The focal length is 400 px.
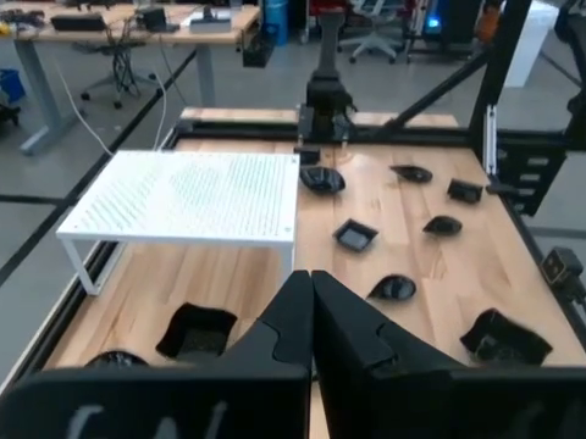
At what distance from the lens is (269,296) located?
2.001 ft

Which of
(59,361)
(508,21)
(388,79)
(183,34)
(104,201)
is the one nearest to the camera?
(59,361)

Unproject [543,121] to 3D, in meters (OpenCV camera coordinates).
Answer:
(1.823, -0.715, 2.938)

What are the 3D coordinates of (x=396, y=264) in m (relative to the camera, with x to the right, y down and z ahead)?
(0.172, 0.075, 0.670)

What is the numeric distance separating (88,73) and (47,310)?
2678mm

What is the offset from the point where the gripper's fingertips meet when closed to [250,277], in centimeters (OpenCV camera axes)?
(-7.5, 7.4, 52.9)

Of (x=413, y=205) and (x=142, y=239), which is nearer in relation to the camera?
(x=142, y=239)

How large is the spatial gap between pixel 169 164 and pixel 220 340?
30.8 centimetres

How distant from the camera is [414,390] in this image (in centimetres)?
4.7

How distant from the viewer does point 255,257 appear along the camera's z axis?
0.675m

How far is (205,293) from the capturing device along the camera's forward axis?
2.007 ft

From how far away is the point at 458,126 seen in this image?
3.404ft

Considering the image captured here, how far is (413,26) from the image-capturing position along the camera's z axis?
4.021 m

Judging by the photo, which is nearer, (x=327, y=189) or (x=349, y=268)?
(x=349, y=268)

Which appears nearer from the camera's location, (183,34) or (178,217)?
(178,217)

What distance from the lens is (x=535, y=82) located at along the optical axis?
3.563 meters

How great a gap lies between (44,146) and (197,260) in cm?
256.7

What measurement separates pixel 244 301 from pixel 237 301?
1.1 centimetres

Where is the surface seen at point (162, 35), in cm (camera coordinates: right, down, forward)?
(-65.0, -91.6, 194.4)

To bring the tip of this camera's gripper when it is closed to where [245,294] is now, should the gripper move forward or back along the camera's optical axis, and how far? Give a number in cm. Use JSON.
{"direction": "forward", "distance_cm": 50.1}

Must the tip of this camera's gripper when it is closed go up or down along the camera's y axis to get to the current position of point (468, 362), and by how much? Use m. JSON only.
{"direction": "down", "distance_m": 0.170}

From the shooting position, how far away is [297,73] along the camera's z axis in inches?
141.30

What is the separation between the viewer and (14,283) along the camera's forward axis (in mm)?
1697

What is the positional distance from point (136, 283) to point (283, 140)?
525 millimetres

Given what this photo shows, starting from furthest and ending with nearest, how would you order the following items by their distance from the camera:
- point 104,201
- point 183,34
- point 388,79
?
point 388,79 → point 183,34 → point 104,201

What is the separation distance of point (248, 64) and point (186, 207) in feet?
5.923

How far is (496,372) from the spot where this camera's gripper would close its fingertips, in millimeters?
75
